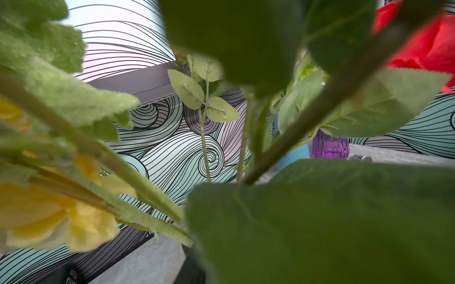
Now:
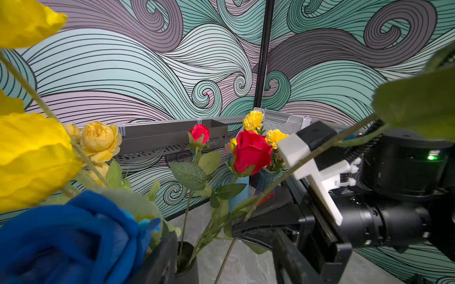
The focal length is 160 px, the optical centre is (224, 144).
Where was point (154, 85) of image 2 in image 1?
[140, 22]
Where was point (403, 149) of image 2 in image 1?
moved
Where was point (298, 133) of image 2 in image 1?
moved
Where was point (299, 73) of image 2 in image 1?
out of view
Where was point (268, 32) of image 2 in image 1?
out of view
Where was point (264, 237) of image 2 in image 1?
moved
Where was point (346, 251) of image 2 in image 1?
moved
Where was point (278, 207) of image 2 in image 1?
moved
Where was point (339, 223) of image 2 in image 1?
out of view
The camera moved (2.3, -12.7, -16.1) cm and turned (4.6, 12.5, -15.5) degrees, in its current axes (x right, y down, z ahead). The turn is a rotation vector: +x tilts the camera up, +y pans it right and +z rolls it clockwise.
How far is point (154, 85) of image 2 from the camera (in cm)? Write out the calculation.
Match in image 1: (140, 22)
Lens distortion: small, but non-square pixels can throw off triangulation
Estimated depth ≈ 53.7 cm
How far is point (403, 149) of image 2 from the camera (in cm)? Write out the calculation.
Match in image 1: it moved, so can't triangulate
Estimated depth ≈ 14.7 cm
